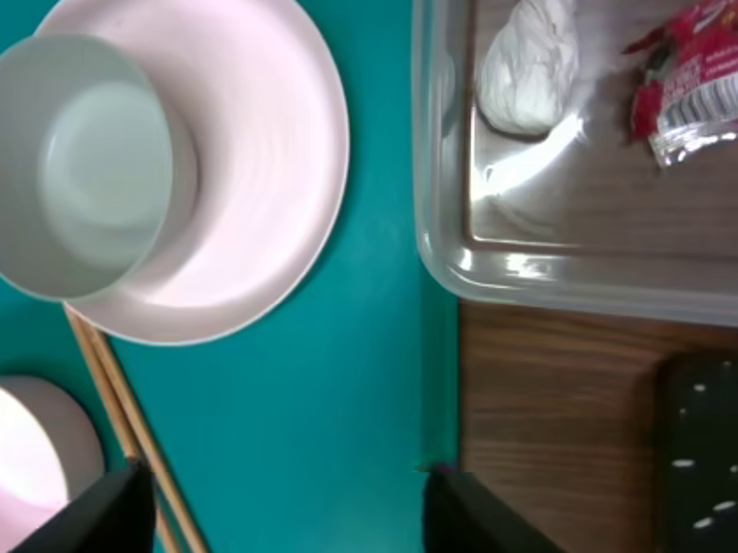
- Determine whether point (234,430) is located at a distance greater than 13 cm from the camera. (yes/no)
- yes
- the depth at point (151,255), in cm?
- 24.8 cm
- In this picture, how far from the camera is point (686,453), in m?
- 0.255 m
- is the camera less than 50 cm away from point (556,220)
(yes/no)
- yes
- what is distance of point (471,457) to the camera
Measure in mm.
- 274 mm
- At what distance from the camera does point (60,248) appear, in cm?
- 28.3 cm
